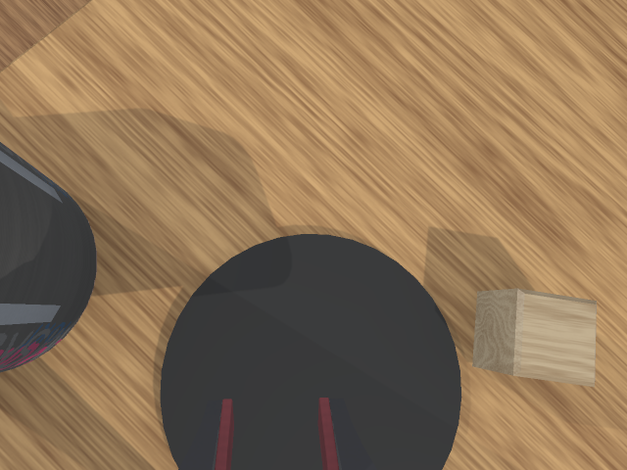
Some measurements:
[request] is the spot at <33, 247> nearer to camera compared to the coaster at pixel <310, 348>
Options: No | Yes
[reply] Yes
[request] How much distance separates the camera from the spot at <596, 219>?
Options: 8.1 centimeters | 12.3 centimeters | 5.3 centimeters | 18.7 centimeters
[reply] 18.7 centimeters
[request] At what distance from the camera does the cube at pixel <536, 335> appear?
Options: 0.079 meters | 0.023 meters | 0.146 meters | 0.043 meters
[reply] 0.146 meters
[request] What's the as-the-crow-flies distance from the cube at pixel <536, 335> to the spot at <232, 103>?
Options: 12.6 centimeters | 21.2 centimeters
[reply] 12.6 centimeters
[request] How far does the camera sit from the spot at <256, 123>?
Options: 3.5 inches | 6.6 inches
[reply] 6.6 inches
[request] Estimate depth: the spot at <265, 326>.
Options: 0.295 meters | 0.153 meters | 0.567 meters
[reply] 0.153 meters
